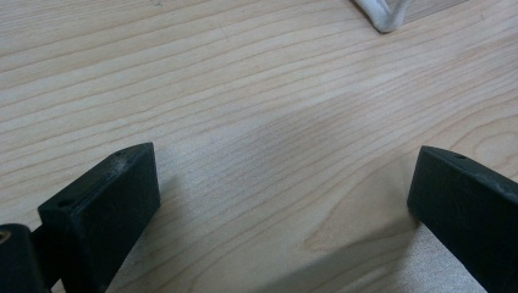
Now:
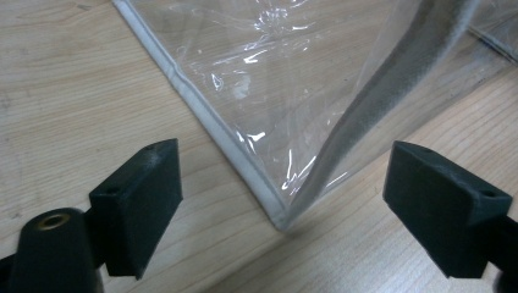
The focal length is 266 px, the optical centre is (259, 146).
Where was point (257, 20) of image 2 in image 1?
out of view
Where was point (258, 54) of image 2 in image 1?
out of view
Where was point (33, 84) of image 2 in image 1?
out of view
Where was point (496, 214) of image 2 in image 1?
on the gripper
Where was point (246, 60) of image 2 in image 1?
out of view
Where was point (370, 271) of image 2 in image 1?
[473, 72]
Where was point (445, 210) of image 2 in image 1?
on the gripper
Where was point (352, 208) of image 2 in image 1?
[455, 27]
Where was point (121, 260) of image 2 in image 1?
on the gripper
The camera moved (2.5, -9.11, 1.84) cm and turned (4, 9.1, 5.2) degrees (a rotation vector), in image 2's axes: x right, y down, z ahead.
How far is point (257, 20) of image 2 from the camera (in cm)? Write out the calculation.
Same point in image 1: out of view, so can't triangulate
Depth by eye: about 20.4 cm
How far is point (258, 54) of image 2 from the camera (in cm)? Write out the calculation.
Same point in image 1: out of view, so can't triangulate
Depth by eye: about 18.5 cm
